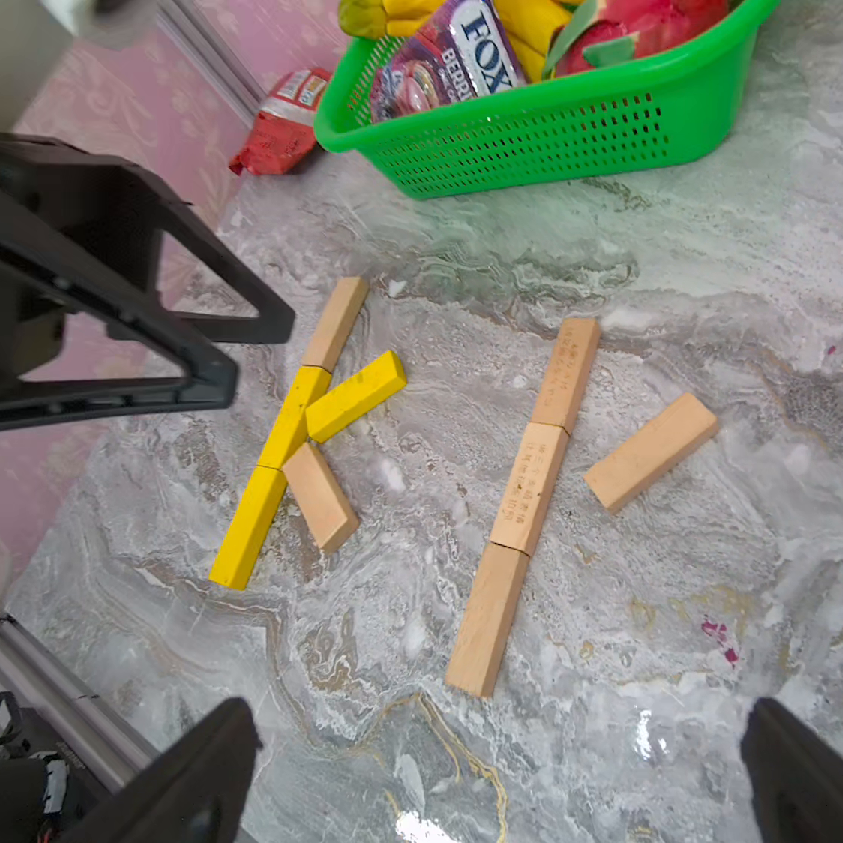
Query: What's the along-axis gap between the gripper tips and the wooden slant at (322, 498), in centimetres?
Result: approximately 25.8 cm
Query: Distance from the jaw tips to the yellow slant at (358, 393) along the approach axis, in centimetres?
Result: approximately 31.7 cm
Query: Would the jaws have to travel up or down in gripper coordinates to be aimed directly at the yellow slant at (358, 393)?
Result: down
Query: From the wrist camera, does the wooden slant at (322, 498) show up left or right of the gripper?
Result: left
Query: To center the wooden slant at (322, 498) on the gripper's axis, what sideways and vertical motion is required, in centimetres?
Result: left 13.0 cm; down 11.7 cm
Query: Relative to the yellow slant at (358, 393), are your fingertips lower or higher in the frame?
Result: lower
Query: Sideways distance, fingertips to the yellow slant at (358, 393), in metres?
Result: left 0.112 m
